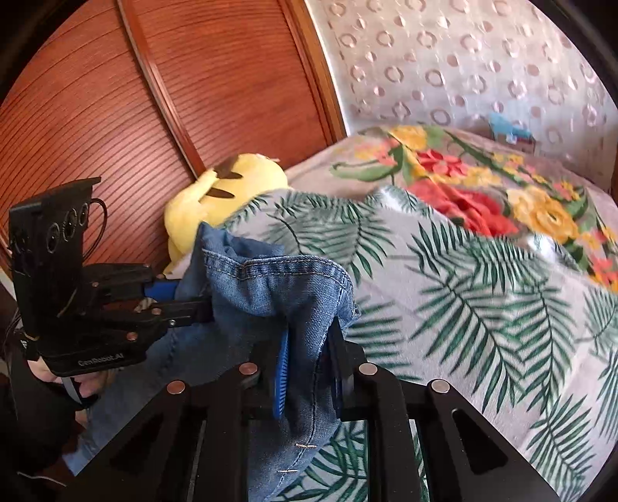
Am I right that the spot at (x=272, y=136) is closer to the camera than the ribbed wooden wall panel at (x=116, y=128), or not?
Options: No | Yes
No
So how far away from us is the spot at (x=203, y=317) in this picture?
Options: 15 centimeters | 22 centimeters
15 centimeters
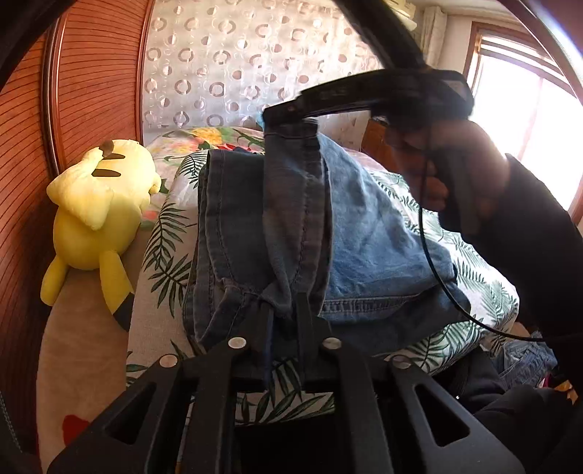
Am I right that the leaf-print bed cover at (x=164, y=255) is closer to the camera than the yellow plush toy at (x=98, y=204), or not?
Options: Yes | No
Yes
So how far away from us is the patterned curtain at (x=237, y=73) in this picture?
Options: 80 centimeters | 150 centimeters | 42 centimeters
150 centimeters
